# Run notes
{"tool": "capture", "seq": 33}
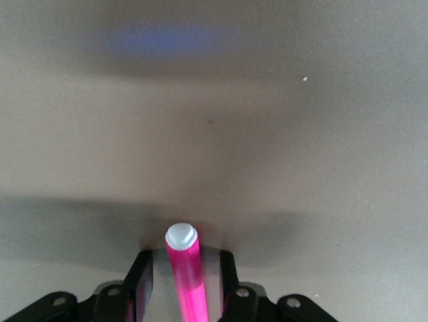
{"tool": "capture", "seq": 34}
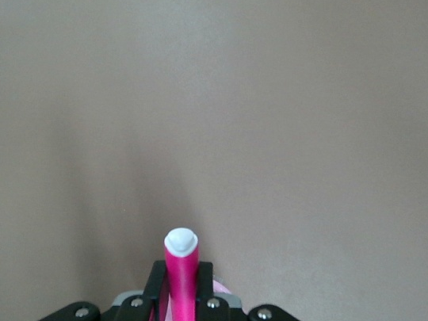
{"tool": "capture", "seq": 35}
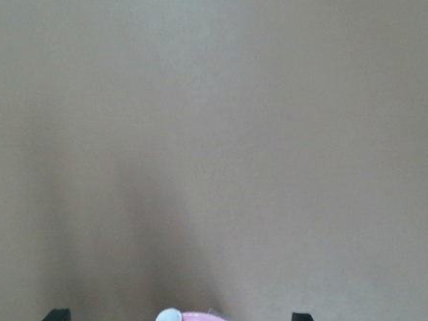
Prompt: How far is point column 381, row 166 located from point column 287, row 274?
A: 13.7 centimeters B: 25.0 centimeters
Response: A

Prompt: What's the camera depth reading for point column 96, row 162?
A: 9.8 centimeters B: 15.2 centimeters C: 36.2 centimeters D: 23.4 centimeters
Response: C

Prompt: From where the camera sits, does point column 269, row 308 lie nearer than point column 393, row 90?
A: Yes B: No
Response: A

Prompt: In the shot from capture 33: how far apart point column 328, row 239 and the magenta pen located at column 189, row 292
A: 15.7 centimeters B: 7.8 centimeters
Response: B

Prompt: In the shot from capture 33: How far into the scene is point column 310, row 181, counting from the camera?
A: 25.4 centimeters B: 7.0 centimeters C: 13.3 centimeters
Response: C

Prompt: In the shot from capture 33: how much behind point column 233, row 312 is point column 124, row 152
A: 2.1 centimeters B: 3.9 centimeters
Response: A

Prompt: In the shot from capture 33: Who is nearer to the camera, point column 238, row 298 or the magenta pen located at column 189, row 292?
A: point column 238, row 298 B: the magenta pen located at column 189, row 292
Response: A

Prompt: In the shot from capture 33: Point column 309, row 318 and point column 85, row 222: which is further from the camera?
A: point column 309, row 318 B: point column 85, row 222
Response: B

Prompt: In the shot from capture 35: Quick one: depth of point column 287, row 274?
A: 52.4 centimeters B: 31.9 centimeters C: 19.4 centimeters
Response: B

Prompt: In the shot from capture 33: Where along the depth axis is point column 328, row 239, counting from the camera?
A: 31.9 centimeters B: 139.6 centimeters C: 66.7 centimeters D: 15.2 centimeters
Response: D

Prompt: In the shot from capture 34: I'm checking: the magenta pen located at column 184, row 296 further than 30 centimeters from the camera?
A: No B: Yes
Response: A

